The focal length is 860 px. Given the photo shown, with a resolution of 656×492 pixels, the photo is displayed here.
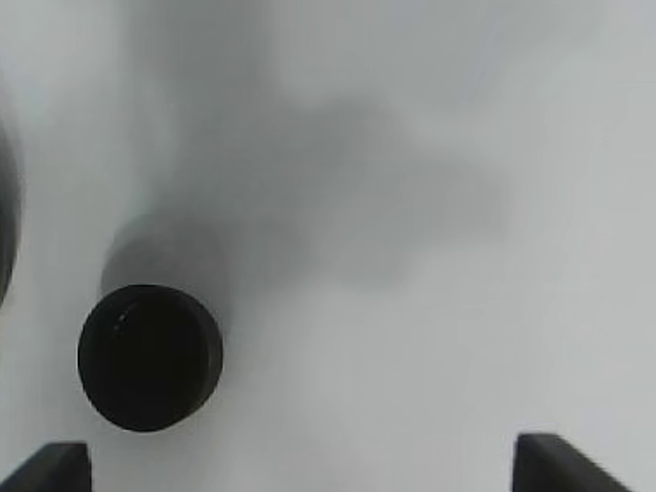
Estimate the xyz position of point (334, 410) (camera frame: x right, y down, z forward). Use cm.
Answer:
(0.2, 5.8, 30.2)

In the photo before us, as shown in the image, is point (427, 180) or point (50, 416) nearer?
point (427, 180)

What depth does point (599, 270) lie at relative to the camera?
0.282 metres

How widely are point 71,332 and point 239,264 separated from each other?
74 mm

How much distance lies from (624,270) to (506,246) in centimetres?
3.7

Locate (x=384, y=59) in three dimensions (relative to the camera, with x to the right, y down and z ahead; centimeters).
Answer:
(1.9, -6.5, 30.3)

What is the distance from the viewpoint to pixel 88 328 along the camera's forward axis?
29.8 centimetres

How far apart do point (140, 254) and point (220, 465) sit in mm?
84

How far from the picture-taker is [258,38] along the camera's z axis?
315 millimetres

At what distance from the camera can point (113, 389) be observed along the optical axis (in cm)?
29.9

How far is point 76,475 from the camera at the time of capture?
108 mm

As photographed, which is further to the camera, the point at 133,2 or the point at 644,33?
the point at 133,2

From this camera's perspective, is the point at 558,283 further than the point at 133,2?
No

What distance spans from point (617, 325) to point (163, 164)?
0.554ft

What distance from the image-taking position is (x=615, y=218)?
0.924ft

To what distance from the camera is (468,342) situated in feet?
0.956

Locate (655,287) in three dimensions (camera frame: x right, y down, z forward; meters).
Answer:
(0.102, 0.013, 0.278)

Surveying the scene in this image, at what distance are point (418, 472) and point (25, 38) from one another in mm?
224

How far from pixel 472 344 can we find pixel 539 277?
1.22 inches

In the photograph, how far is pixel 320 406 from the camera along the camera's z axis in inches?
11.95

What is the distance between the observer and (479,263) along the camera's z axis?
292mm
